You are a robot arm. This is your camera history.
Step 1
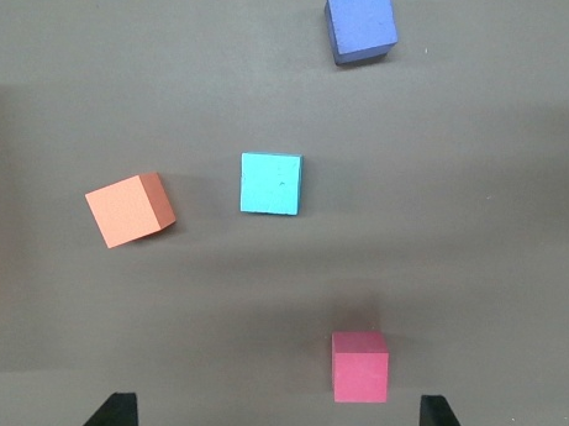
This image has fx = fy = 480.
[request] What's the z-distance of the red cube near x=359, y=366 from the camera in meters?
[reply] 0.519 m.
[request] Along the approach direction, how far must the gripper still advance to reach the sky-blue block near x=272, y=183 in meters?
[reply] 0.325 m.
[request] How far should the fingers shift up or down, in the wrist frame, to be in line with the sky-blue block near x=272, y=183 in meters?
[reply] Up 0.076 m.
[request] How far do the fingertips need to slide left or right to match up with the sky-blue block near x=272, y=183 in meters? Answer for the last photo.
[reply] Left 0.030 m.
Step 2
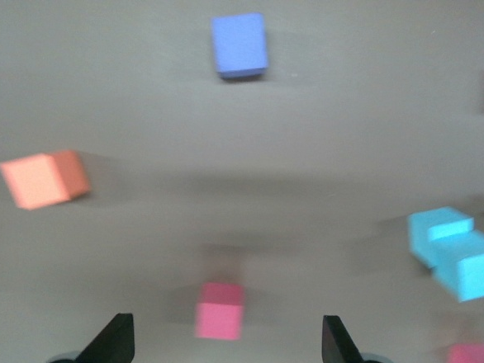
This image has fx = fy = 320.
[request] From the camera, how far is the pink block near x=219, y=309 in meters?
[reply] 0.459 m.
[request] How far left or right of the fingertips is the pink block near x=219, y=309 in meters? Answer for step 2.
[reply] Left 0.034 m.
